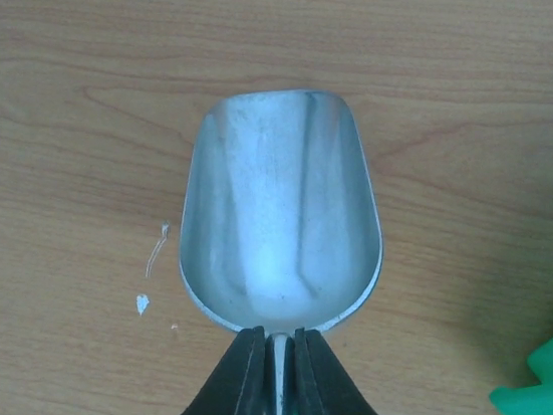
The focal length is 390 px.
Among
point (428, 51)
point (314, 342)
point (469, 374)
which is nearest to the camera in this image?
point (314, 342)

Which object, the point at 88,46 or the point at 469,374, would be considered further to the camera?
the point at 88,46

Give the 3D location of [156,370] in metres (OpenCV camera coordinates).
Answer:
(-0.050, 0.068, 0.162)

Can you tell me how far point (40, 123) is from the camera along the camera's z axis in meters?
0.181

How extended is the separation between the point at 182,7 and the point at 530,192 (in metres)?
0.178

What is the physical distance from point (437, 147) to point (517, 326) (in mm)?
81

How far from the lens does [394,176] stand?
17.0 centimetres

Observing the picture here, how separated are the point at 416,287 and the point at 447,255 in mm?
19

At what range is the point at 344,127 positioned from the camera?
14.1 cm

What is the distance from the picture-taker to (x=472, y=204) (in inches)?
6.57

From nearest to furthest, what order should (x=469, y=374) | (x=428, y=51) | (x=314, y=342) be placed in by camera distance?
(x=314, y=342), (x=469, y=374), (x=428, y=51)

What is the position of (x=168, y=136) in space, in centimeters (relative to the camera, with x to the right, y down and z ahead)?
(-4.9, -3.2, 17.7)

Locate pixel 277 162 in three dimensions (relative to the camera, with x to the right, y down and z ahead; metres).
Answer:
(0.000, -0.016, 0.139)

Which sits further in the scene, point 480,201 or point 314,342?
point 480,201

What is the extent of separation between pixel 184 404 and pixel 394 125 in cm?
14.9

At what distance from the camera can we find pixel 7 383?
164mm

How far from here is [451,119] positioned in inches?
6.80

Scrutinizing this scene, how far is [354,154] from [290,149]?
2.3cm

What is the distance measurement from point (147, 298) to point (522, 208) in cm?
16.5

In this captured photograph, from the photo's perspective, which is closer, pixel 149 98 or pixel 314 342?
pixel 314 342

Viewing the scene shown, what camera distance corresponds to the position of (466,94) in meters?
0.174

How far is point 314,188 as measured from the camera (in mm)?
133

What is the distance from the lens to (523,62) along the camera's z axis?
6.89 inches
